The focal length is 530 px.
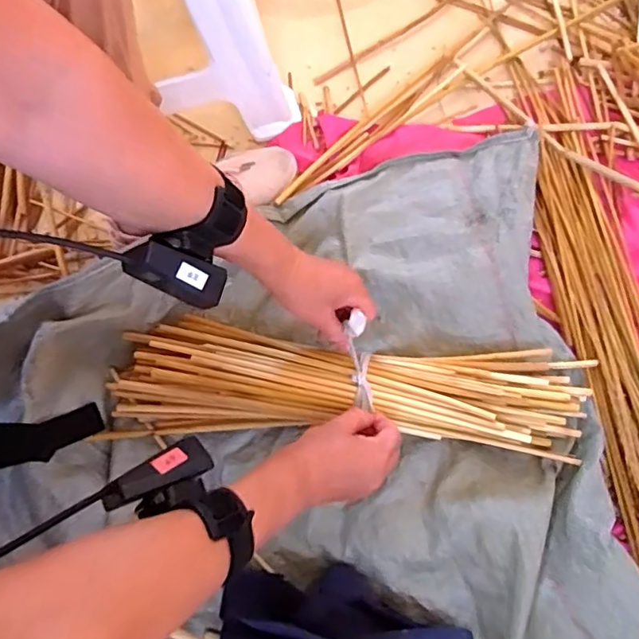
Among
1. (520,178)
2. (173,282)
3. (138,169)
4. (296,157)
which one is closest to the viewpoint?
(138,169)

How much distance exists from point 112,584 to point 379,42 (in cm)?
72.2

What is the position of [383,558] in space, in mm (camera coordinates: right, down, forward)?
(65, 241, 528)

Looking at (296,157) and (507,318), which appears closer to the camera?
(507,318)

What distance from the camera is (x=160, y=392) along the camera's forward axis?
56.0 cm

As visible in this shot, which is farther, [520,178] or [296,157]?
[296,157]

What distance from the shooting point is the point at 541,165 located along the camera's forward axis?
0.622 m

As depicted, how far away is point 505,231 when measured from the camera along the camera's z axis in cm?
58.5

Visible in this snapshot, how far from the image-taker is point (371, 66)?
725 mm

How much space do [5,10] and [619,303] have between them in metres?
0.588

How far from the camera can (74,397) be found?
1.909 feet

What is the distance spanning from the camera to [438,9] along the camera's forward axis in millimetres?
736

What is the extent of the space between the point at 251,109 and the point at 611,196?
0.451 meters

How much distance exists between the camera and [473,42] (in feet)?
2.324

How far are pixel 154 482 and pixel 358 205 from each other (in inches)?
15.12

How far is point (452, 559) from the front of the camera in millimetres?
525

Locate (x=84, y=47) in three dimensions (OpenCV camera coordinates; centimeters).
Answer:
(-12.1, -14.2, 29.2)

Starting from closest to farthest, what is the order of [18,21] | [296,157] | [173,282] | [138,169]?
[18,21] < [138,169] < [173,282] < [296,157]

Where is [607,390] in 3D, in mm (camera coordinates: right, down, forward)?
(313, 77, 546)

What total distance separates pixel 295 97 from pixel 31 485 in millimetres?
547

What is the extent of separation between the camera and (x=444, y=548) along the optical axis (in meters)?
0.521

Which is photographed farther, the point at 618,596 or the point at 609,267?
the point at 609,267

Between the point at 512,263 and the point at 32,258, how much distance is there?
57.3 cm
